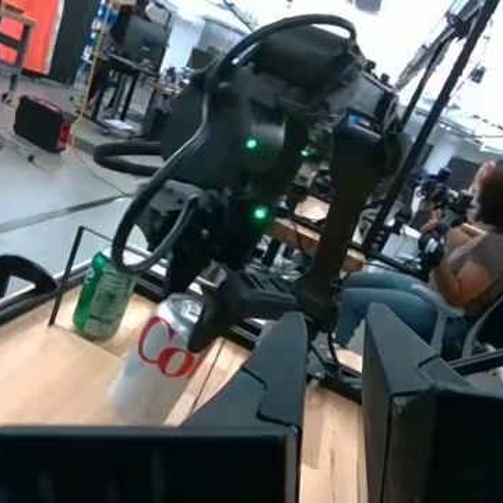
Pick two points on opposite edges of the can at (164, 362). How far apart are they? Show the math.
True span ~ 5.7 cm
Endpoints: (136, 347), (190, 376)
Apparent span = sqrt((190 - 136)**2 + (376 - 347)**2) = 61 px
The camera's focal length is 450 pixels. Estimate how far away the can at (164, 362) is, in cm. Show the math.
Distance from the camera = focal length * true span / apparent span = 450 * 5.7 / 61 = 42.0 cm
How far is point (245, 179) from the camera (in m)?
0.347
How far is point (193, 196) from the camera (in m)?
0.345
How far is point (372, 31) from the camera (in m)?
4.648
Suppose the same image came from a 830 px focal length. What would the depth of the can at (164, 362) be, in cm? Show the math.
Distance from the camera = focal length * true span / apparent span = 830 * 5.7 / 61 = 77.6 cm
